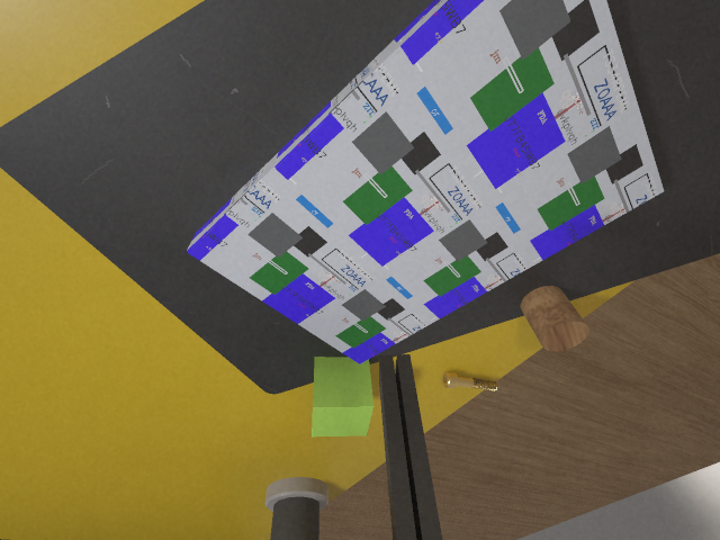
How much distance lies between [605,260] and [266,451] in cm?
41.6

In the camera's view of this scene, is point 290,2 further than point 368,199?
No

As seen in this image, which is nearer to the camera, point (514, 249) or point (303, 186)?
point (303, 186)

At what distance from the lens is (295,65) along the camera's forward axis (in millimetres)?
175

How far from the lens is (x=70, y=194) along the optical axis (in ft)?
0.69

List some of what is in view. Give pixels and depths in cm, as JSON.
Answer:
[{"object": "book", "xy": [441, 172], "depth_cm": 19.3}, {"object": "block", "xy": [341, 397], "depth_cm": 29.4}, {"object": "cylinder", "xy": [554, 318], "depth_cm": 26.1}, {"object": "bolt", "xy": [456, 379], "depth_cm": 34.1}]

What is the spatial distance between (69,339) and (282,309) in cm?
18.6

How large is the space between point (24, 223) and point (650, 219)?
1.353 feet

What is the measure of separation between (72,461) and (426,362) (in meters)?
0.43

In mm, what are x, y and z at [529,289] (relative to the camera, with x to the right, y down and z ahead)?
(136, 16, 286)

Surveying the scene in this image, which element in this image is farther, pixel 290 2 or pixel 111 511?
pixel 111 511

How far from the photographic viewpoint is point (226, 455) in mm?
436

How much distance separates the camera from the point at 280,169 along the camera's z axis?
0.19m

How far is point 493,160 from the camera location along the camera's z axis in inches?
7.50

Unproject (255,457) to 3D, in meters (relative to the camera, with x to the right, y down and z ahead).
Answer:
(-0.130, 0.235, 0.445)

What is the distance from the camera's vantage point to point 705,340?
6.493 feet

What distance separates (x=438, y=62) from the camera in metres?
0.16

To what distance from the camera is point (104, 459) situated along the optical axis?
0.42 metres
